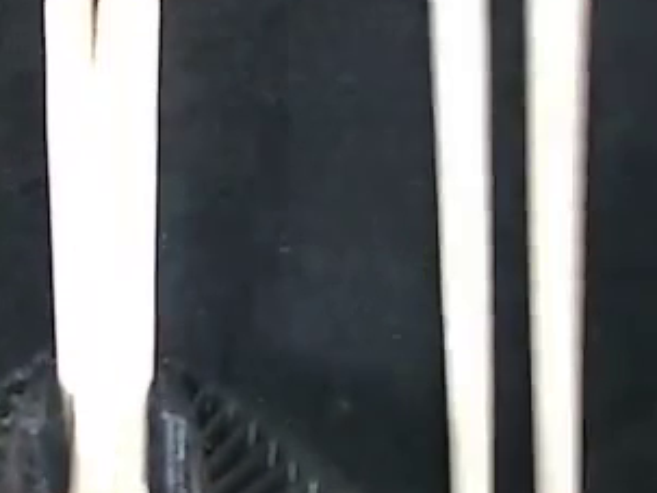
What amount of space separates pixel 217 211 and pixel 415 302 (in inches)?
1.33

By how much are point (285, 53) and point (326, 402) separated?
0.177ft

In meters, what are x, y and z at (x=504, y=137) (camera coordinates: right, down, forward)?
(0.025, -0.016, 0.149)

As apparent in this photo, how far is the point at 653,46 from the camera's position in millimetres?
150

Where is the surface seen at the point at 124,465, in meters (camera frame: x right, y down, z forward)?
(-0.027, 0.029, 0.127)

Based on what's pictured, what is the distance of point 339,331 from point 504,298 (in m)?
0.03

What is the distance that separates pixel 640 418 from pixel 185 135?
8.6 centimetres

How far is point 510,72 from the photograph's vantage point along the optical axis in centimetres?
14.6

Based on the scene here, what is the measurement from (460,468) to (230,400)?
0.06 metres

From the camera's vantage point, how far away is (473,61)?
14.4 cm

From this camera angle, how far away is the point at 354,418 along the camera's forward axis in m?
0.16

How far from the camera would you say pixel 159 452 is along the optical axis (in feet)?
0.39

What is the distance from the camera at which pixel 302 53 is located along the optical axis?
5.46 inches

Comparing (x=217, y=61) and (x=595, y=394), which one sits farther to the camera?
(x=595, y=394)

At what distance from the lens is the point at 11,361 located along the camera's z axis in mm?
142

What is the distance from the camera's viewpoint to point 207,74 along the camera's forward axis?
0.14 meters

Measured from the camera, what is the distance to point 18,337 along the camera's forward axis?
14.1cm

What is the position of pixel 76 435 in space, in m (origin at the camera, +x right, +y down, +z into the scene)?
(-0.032, 0.025, 0.124)

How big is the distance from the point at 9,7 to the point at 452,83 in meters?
0.06
